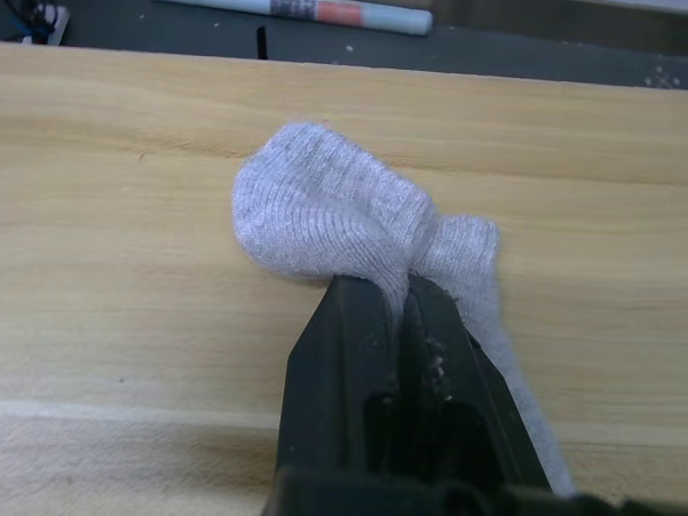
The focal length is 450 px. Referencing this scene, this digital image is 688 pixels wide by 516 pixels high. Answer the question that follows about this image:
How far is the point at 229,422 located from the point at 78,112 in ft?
0.318

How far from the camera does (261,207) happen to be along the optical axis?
9.8 centimetres

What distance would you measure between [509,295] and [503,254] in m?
0.012

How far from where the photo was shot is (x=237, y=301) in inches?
4.05

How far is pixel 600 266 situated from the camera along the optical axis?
11.7 centimetres

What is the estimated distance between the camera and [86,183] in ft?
0.379

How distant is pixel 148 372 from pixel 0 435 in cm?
2.9

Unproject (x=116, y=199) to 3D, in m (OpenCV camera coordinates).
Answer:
(-0.058, -0.015, 0.113)

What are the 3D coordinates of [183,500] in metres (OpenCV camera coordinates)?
(-0.029, 0.045, 0.082)

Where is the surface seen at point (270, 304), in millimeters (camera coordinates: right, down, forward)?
(-17, 11, 104)

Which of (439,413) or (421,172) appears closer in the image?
(439,413)

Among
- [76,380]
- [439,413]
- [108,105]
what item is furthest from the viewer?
[108,105]

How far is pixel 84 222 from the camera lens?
0.110m

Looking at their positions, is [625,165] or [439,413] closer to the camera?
[439,413]

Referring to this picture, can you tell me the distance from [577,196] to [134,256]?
4.68 inches

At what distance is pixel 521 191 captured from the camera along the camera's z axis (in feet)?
0.420

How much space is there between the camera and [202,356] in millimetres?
96

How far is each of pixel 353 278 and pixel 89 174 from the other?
80 millimetres

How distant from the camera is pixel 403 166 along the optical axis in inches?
5.14

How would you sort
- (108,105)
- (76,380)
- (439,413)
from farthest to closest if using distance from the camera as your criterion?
1. (108,105)
2. (76,380)
3. (439,413)

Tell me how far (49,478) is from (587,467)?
10.7 cm

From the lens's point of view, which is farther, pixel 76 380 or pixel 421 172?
pixel 421 172

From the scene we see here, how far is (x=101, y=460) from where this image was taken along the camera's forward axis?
3.37 inches
